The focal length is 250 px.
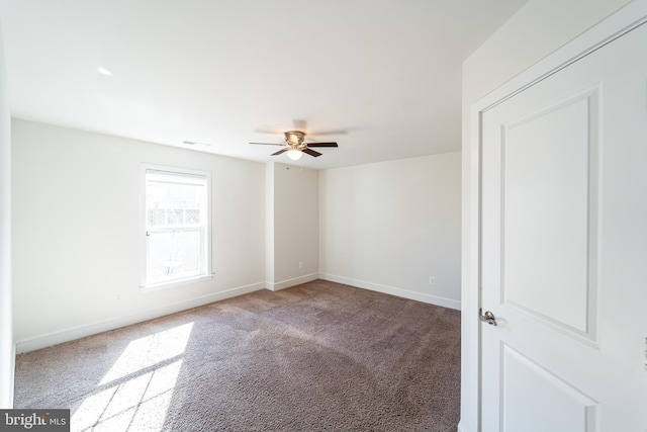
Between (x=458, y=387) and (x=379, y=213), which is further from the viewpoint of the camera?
(x=379, y=213)

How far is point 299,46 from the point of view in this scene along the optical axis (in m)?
1.50

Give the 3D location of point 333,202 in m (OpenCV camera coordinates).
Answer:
(0.22, -0.30, 5.65)

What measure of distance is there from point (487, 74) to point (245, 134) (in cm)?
257

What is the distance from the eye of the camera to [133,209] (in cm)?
345

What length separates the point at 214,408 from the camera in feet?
6.41

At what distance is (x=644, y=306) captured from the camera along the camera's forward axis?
761 millimetres

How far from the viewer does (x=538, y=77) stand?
1137mm

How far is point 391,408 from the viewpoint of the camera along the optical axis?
6.43 feet

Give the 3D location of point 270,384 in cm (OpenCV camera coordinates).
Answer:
(-47, 150, 222)

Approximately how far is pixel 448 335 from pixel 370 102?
2908 millimetres

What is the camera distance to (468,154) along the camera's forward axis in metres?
1.62

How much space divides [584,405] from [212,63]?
8.34ft

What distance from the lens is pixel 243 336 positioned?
3.12 m

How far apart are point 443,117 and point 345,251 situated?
346 centimetres

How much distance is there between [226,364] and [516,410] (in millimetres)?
2386

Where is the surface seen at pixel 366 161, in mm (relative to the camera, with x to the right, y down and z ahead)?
(831, -1056, 4840)

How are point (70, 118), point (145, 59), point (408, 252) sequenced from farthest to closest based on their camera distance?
1. point (408, 252)
2. point (70, 118)
3. point (145, 59)

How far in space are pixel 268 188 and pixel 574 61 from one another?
14.9 feet

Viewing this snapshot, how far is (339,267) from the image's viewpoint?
556 centimetres

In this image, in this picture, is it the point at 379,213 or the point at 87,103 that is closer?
the point at 87,103

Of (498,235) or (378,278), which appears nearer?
(498,235)

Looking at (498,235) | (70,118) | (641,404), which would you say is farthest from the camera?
(70,118)
